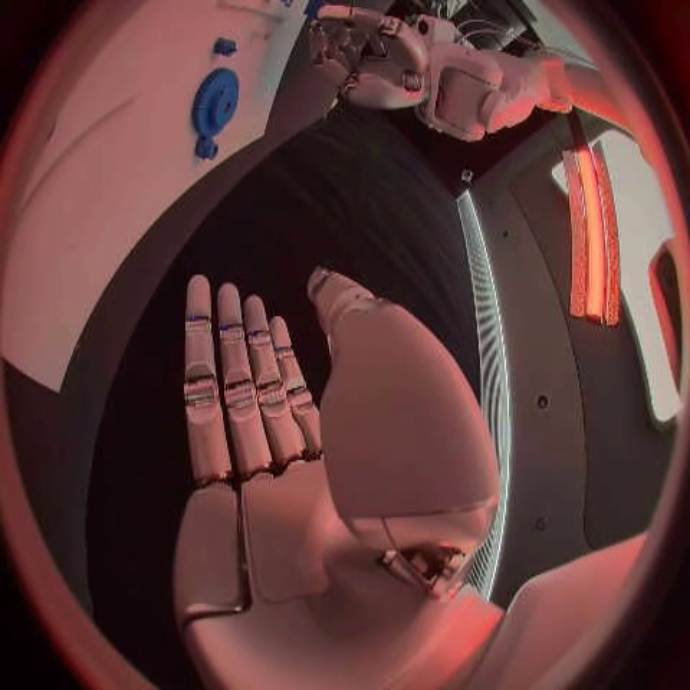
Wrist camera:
Depth to the surface at (403, 260), please. Measure in feet. No need to be exact. Digits only. -> 3
camera to the surface at (396, 259) distance pls
Measure in feet. No need to be exact. Digits only. -> 3
At what distance from the camera does the surface at (457, 255) appear in feet? No need to be exact. Digits only. -> 5
